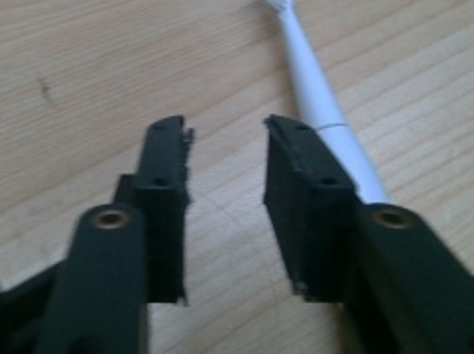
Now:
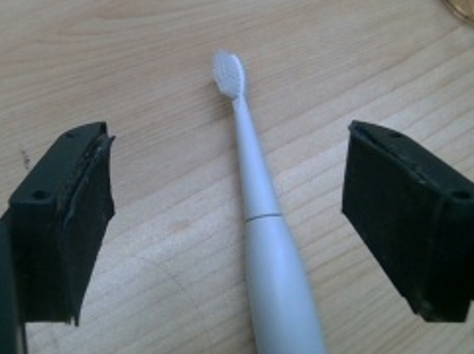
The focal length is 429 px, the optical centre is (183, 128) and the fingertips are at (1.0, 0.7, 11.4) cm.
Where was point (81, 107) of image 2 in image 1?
[105, 32]
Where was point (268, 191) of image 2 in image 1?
[332, 105]
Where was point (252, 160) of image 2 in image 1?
[309, 71]
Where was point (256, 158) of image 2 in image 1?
[313, 68]
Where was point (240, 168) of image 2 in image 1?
[294, 83]
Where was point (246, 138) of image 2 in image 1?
[299, 48]
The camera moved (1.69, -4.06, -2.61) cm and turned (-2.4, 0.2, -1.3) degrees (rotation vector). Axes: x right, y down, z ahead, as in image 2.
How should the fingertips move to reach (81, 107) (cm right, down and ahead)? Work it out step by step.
Match in image 1: (105, 32)
Lens distortion: small
Without the rotation = (105, 32) rotated by (2.4, -0.2, 1.3) degrees = (105, 11)
Shift in y = 11 − 107 = -96 px
Pixels from centre = 11 − 128 = -117 px
Depth = (focal length × move down − pixels from centre × move ahead) ÷ shift = (429 × (-4.06) − (-117) × (-2.61)) ÷ (-96) = (-1741.74 − 305.37) ÷ (-96) = -2047.11 ÷ (-96) = 21.3 cm
Right of the camera = (x − centre x) × depth ÷ focal length = (81 − 183) × 21.3 ÷ 429 = -5.1 cm
Down from the camera = (y − centre y) × depth ÷ focal length = (107 − 128) × 21.3 ÷ 429 = -1.0 cm
Offset = (right, down, depth) − fingertips = (-5.1, -1.0, 21.3) − (1.0, 0.7, 11.4) = (-6.1, -1.7, 9.9) cm
Between the fingers? no
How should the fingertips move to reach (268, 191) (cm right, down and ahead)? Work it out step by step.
Match in image 1: (332, 105)
Lens distortion: small
Without the rotation = (332, 105) rotated by (2.4, -0.2, 1.3) degrees = (331, 90)
Shift in y = 90 − 191 = -101 px
Pixels from centre = 90 − 128 = -38 px
Depth = (focal length × move down − pixels from centre × move ahead) ÷ shift = (429 × (-4.06) − (-38) × (-2.61)) ÷ (-101) = (-1741.74 − 99.18) ÷ (-101) = -1840.92 ÷ (-101) = 18.2 cm
Right of the camera = (x − centre x) × depth ÷ focal length = (268 − 183) × 18.2 ÷ 429 = 3.6 cm
Down from the camera = (y − centre y) × depth ÷ focal length = (191 − 128) × 18.2 ÷ 429 = 2.7 cm
Offset = (right, down, depth) − fingertips = (3.6, 2.7, 18.2) − (1.0, 0.7, 11.4) = (2.6, 2.0, 6.8) cm
Between the fingers? no
